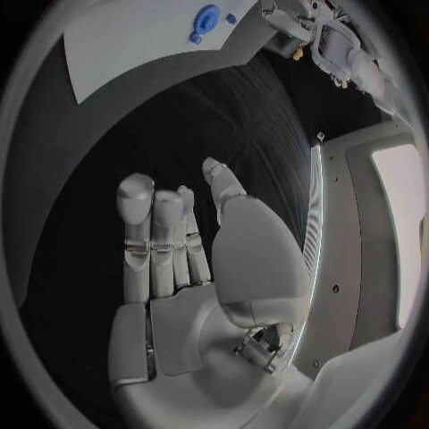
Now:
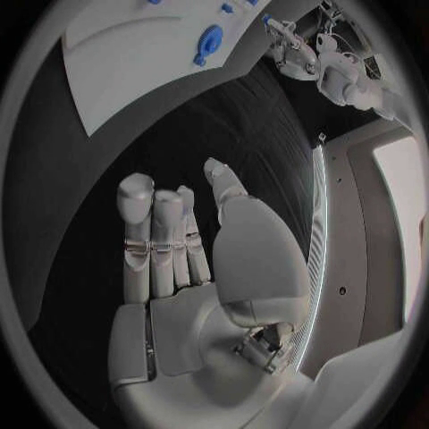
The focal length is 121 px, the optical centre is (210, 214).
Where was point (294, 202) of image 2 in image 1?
[290, 198]
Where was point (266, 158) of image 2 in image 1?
[264, 151]
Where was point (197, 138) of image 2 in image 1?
[193, 125]
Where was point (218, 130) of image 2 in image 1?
[215, 118]
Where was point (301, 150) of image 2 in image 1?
[300, 148]
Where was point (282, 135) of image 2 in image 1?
[281, 130]
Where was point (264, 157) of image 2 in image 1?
[262, 150]
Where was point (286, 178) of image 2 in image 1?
[283, 173]
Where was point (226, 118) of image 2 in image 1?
[224, 107]
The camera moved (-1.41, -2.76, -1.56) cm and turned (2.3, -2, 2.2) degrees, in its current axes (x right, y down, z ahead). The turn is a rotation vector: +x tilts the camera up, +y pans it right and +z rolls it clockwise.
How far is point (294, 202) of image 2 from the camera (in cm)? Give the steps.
In image 1: (290, 198)
Lens distortion: too large to triangulate
Depth ≈ 124.8 cm
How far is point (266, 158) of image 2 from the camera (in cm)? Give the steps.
In image 1: (264, 151)
Lens distortion: too large to triangulate
Depth ≈ 103.1 cm
